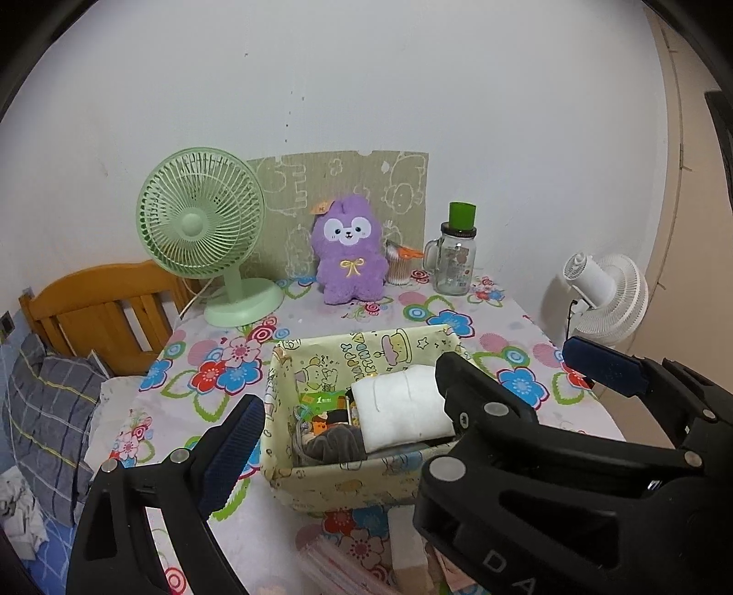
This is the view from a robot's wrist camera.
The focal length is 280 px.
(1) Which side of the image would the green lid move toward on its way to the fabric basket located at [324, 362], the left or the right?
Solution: left
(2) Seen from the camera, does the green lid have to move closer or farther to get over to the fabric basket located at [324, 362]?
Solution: closer
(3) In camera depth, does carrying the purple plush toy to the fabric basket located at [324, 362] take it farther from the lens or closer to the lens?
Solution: closer
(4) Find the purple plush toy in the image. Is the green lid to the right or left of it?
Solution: right
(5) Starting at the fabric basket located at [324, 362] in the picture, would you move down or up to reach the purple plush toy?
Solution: up
